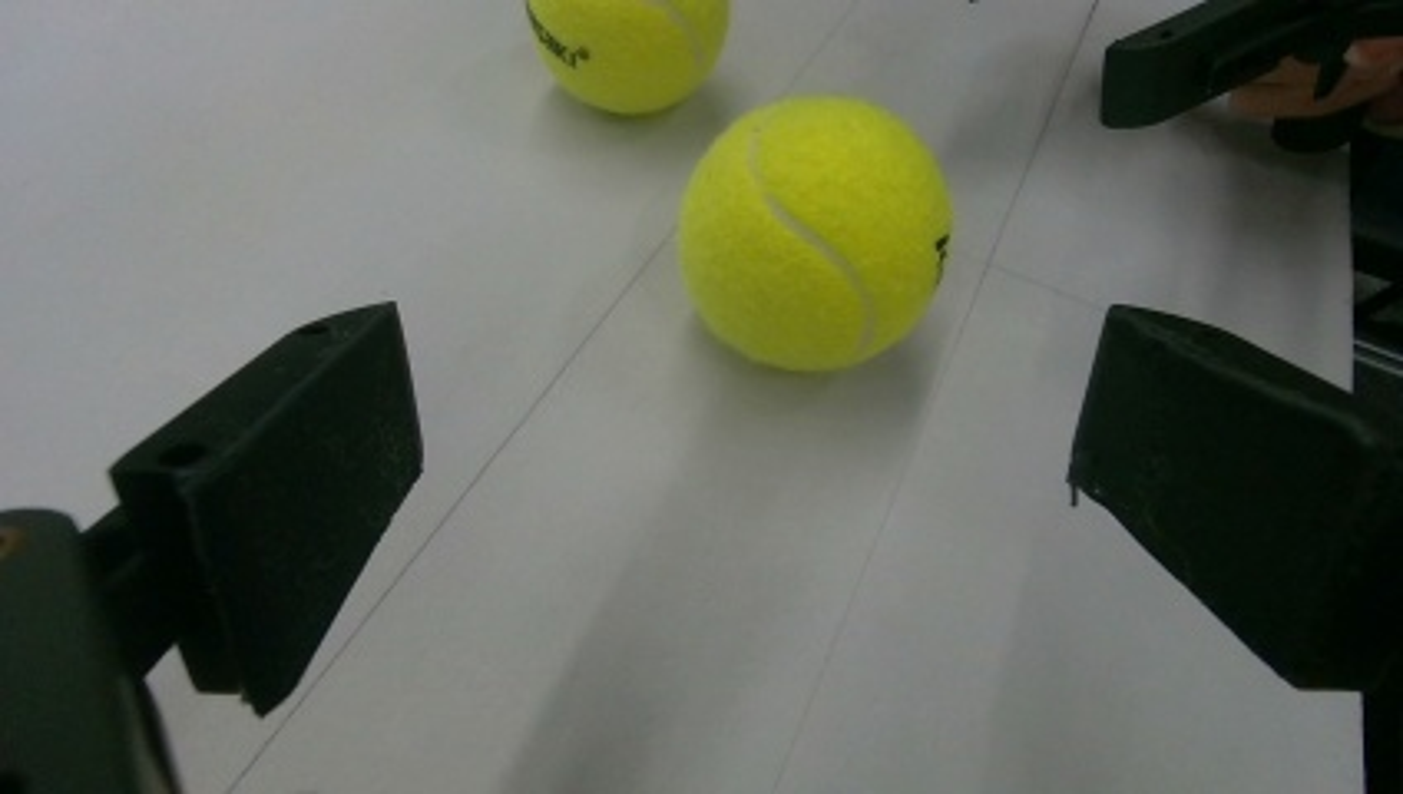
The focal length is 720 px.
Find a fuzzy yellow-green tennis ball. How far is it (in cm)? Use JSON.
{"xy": [630, 51], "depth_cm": 21.6}
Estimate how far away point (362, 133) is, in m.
0.243
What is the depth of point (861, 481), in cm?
18.1
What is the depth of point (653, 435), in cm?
18.4
